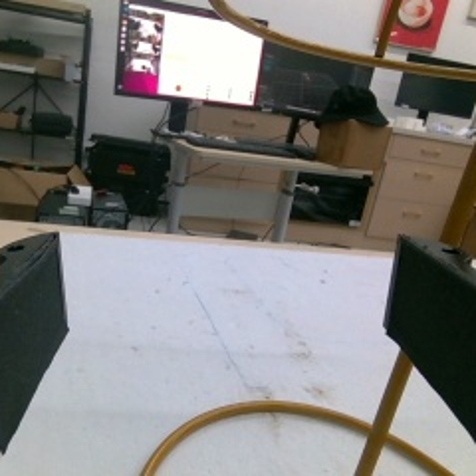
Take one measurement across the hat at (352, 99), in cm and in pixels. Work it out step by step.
Real size ~ 13.2 cm
Opposite edges: (352, 86), (352, 118)
Apparent size = 118 - 86 = 32 px
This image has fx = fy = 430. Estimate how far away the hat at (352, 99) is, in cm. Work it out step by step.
Distance = focal length * real size / apparent size = 430 * 13.2 / 32 = 177.4 cm
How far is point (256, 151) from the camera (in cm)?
173.5
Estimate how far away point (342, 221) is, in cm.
309.4
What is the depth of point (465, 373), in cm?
7.4
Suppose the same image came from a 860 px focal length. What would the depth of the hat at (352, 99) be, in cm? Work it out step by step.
Distance = focal length * real size / apparent size = 860 * 13.2 / 32 = 354.8 cm
